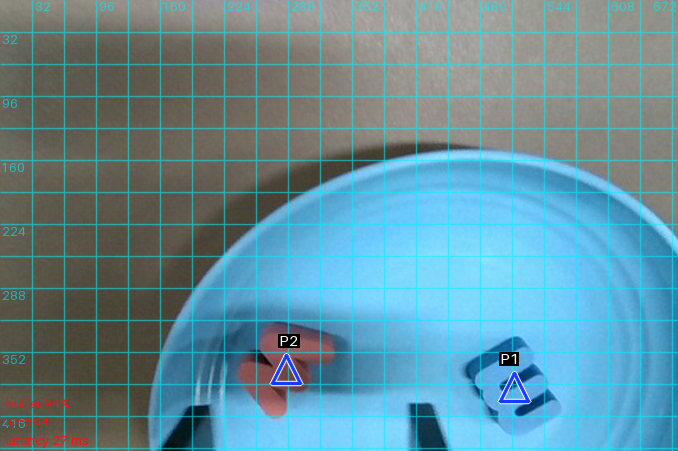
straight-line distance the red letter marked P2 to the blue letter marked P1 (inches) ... 3
